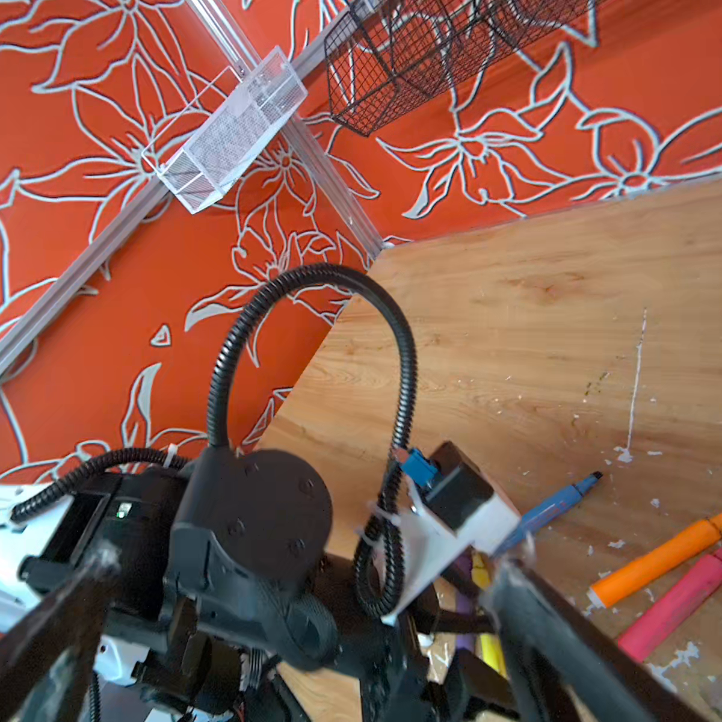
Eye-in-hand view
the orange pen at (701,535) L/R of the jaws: right
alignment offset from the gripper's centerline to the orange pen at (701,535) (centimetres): right by 30, then down by 16
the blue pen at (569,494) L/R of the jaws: right
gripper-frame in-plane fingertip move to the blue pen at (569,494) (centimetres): right by 25, then down by 19
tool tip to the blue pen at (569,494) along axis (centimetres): 21
